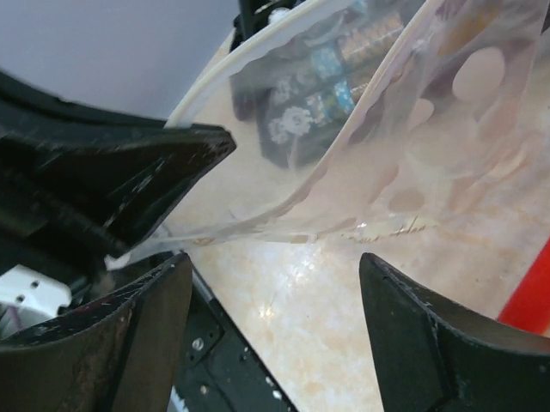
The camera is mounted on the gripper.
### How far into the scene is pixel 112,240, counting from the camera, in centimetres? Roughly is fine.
18 cm

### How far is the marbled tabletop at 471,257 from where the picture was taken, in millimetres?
347 mm

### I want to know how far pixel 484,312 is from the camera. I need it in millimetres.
330 mm

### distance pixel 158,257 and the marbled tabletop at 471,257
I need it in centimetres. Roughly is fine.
38 cm

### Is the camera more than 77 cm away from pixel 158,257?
Nope

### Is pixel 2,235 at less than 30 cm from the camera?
Yep

